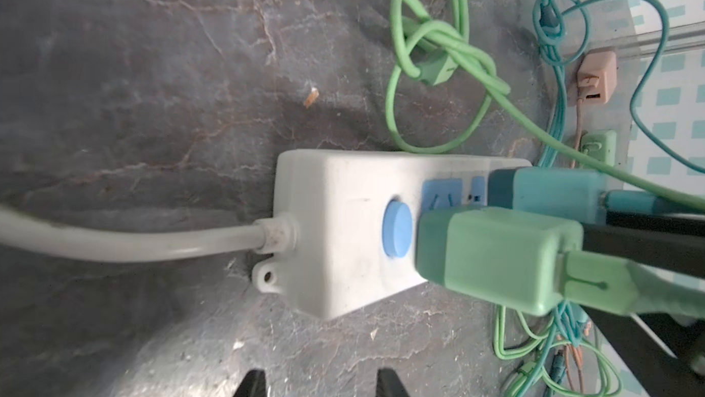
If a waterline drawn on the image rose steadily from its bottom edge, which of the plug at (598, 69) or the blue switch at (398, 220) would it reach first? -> the blue switch
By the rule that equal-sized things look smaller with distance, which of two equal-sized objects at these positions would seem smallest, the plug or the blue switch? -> the plug
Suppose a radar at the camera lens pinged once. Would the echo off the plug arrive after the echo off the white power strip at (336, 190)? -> yes
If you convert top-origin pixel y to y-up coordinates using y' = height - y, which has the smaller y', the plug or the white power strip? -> the white power strip
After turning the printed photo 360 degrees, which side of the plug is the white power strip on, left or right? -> left
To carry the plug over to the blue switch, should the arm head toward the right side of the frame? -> no
